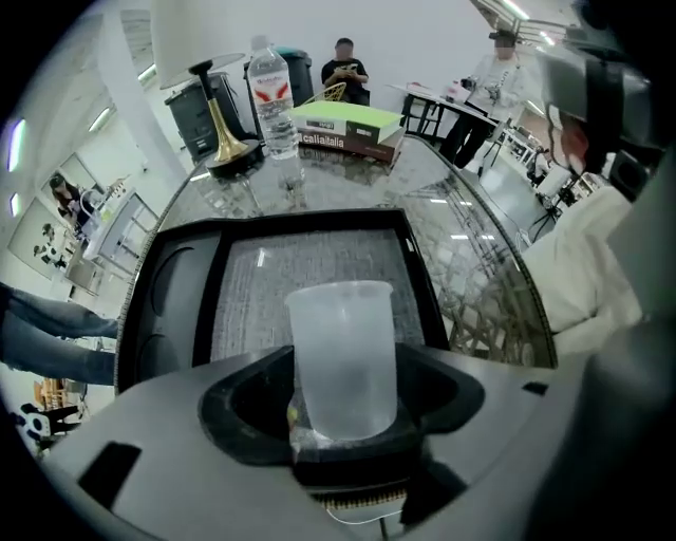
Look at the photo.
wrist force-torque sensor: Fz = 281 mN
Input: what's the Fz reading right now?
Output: 281 mN
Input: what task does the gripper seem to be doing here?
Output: Picking up or placing a cup
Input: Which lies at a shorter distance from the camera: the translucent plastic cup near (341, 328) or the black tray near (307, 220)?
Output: the translucent plastic cup
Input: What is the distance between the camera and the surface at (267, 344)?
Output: roughly 12.0 cm
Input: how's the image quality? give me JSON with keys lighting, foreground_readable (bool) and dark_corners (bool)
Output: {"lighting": "bright indoor", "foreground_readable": true, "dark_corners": true}
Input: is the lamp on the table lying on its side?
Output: No, it's upright
